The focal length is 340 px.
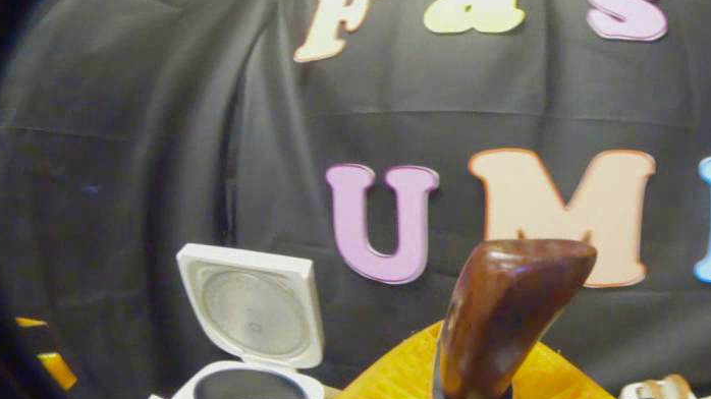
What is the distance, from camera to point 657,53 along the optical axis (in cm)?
41.3

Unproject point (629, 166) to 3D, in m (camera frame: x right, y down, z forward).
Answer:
(0.506, -0.072, 0.457)

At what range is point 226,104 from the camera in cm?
96.8

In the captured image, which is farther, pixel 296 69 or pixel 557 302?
pixel 296 69

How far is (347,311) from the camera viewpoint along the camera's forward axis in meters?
0.77

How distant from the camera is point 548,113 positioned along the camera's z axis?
54.5 cm

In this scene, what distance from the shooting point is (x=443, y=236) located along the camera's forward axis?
0.64 m

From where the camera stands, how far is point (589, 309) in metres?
0.49

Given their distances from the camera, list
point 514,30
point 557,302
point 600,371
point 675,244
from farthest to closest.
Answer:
point 514,30 > point 600,371 > point 675,244 > point 557,302

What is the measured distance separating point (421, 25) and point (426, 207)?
1.646ft

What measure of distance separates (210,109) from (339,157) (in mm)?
501

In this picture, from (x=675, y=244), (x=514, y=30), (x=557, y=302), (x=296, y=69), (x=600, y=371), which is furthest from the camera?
(x=296, y=69)

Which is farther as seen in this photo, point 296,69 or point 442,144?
point 296,69

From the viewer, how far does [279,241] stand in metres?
0.87

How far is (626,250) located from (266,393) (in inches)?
30.01

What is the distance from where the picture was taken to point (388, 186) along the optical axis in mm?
712

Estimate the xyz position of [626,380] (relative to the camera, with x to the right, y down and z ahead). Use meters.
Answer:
(0.528, 0.471, 0.420)

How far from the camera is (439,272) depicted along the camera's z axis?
2.129ft

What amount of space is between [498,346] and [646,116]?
0.69 meters

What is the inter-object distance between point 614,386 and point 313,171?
0.92 m

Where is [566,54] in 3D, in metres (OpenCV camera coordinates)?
(0.422, -0.361, 0.526)

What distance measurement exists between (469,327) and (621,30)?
2.674 feet

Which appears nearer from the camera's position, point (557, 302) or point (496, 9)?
point (557, 302)
